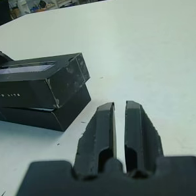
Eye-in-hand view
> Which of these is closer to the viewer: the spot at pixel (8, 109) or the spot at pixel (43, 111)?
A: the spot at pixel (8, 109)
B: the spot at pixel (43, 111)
B: the spot at pixel (43, 111)
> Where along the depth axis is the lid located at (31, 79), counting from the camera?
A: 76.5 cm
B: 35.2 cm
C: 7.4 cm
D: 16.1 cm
D: 16.1 cm
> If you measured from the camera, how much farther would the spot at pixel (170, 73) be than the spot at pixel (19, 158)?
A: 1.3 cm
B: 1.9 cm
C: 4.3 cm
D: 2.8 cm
C: 4.3 cm
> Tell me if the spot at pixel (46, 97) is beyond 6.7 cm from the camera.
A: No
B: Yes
B: Yes
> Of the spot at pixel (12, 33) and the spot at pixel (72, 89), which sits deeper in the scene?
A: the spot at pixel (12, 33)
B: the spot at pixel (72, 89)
A: the spot at pixel (12, 33)
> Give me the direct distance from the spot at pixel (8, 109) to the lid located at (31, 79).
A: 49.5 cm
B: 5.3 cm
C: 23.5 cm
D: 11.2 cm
B: 5.3 cm
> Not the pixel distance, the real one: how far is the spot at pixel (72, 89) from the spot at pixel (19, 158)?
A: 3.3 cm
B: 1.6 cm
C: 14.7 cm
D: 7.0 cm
D: 7.0 cm
